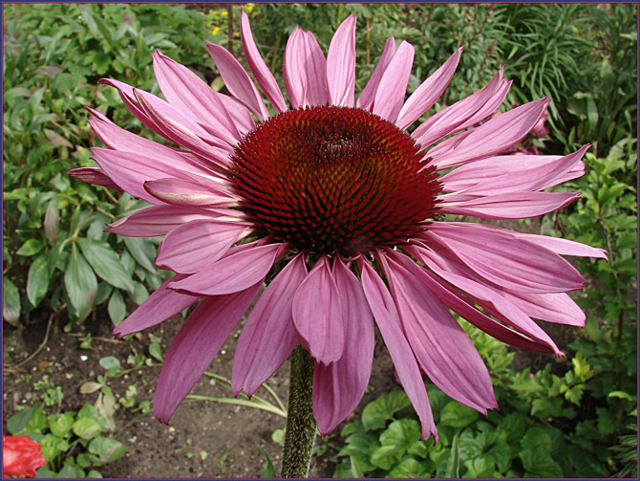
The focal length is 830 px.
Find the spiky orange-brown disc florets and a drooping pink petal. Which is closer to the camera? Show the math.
Spiky orange-brown disc florets: pixel (332, 181), depth ≈ 16.7 cm
Drooping pink petal: pixel (396, 346), depth ≈ 14.4 cm
Compare the depths: 14.4 < 16.7
Closer to the camera: drooping pink petal
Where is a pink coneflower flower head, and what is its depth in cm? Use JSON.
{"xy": [337, 223], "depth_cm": 16.4}
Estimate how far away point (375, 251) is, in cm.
16.5
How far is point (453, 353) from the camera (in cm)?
14.9
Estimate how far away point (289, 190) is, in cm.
16.7
